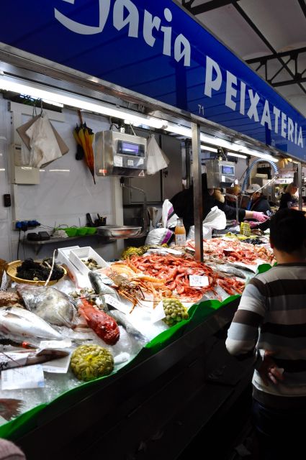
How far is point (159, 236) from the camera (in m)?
4.098
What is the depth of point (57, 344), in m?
1.441
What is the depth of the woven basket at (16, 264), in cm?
219.7
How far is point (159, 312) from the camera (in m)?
1.888
